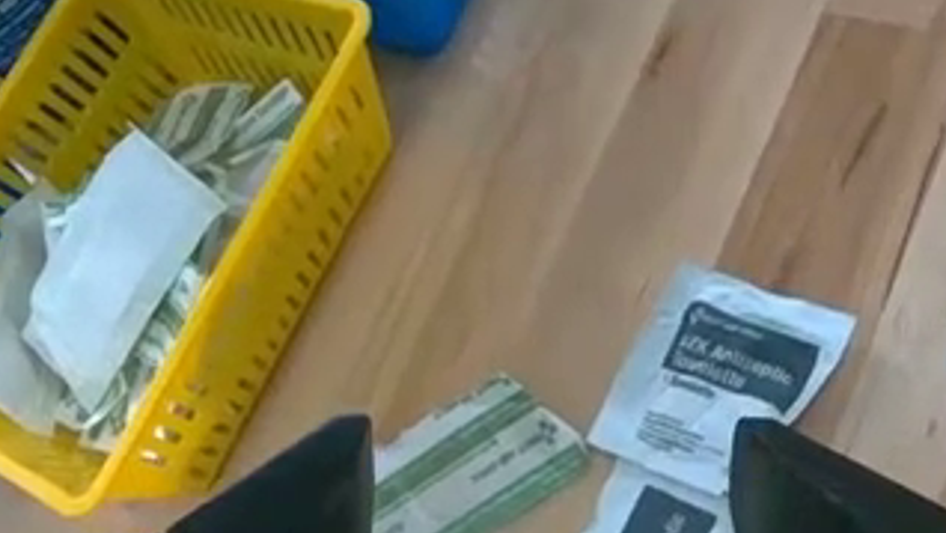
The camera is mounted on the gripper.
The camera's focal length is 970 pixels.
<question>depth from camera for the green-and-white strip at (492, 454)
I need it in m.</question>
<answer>0.258 metres</answer>
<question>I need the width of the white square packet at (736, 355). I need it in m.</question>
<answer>0.045 metres</answer>
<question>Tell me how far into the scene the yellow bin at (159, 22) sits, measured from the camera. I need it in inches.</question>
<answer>12.6 inches</answer>
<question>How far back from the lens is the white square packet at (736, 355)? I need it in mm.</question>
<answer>247 millimetres</answer>
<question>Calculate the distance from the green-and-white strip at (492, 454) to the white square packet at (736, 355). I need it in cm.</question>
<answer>6.9 centimetres</answer>
